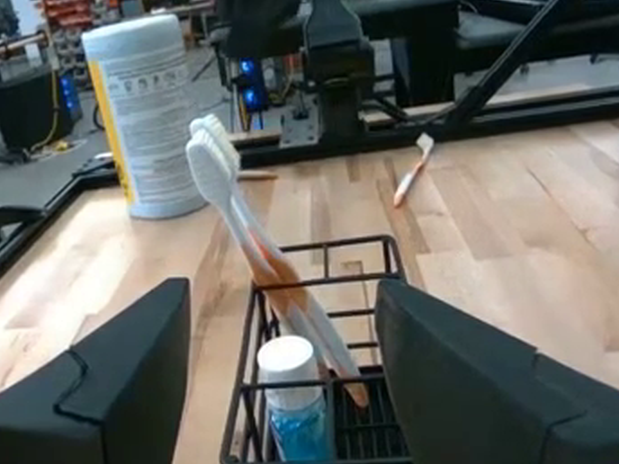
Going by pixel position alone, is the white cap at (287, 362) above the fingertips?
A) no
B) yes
A)
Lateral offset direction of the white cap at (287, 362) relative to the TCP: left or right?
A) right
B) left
A)
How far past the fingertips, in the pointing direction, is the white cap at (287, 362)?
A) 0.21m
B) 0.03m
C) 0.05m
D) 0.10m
D)
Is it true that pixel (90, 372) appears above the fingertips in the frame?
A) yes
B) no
B)
